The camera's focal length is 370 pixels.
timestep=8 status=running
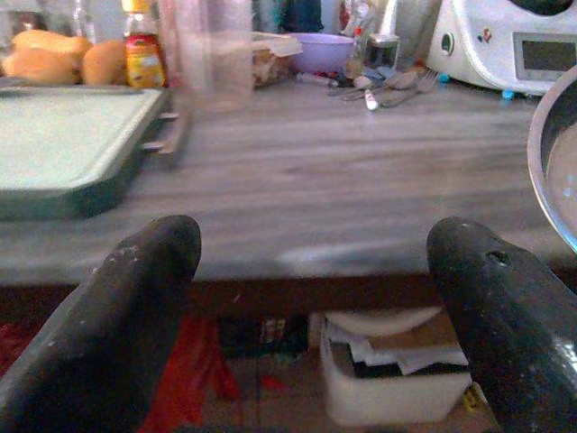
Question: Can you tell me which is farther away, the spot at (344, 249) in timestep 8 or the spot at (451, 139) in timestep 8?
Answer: the spot at (451, 139) in timestep 8

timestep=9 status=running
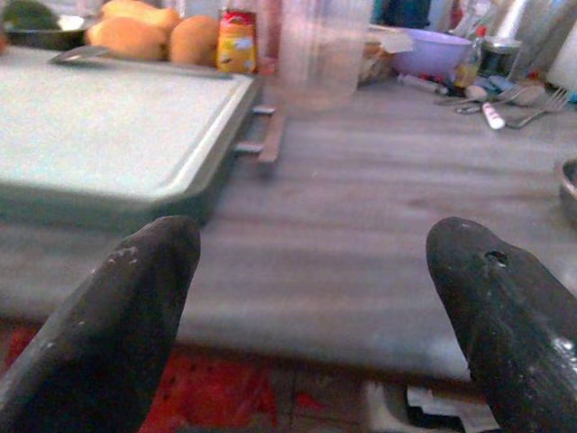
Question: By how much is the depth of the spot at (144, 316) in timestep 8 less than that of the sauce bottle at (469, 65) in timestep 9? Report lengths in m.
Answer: 0.465 m

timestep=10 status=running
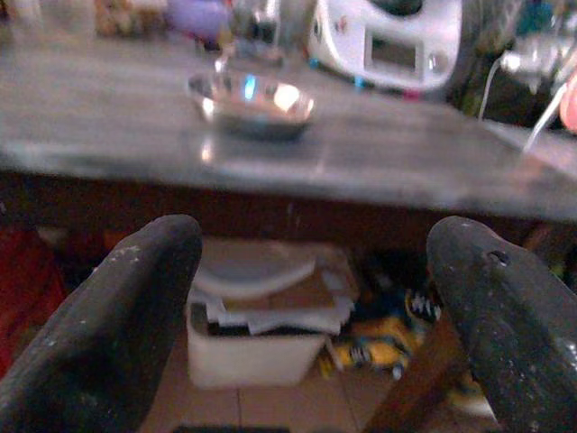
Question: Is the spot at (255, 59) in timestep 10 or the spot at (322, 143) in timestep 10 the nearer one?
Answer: the spot at (322, 143) in timestep 10

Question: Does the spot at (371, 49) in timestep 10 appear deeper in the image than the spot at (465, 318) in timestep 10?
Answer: yes

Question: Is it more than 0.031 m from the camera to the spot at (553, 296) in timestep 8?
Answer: yes

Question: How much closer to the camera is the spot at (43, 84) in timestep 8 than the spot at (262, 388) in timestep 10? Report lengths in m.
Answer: 0.429 m

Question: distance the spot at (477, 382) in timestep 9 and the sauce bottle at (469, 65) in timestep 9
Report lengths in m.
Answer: around 0.573 m

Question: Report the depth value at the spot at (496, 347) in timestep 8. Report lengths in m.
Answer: around 0.069 m

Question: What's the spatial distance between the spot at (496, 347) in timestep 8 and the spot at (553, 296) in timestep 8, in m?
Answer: around 0.014 m

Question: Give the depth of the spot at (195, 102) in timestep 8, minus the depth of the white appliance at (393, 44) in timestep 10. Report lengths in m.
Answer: -0.209 m

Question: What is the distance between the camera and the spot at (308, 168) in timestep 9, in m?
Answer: around 0.266 m

